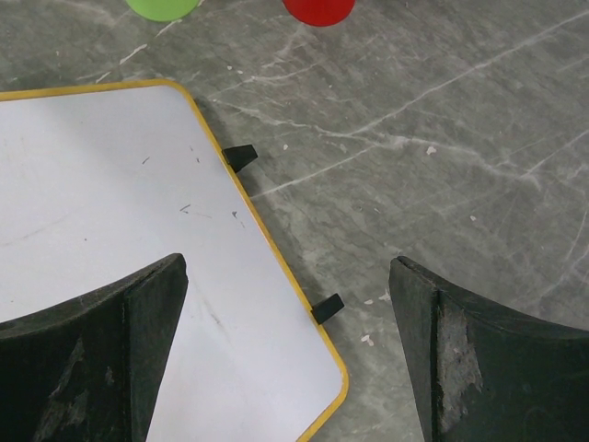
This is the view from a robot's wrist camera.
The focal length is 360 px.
Q1. Where along the depth axis is the whiteboard at column 110, row 212, counting from the camera? Tell me briefly.
A1. Roughly 237 mm from the viewpoint.

Q2. How far does the spot at pixel column 26, row 361 lie from the point of view of this shot? Answer in a sentence.
A2. I'd estimate 59 mm.

Q3. Which has the lower depth value, the spot at pixel column 245, row 366 or the spot at pixel column 455, row 234? Tell me briefly.
A3. the spot at pixel column 245, row 366

Q4. distance the whiteboard at column 110, row 212 and the spot at pixel column 513, row 76
Answer in a sentence.
A4. I'd say 395 mm.

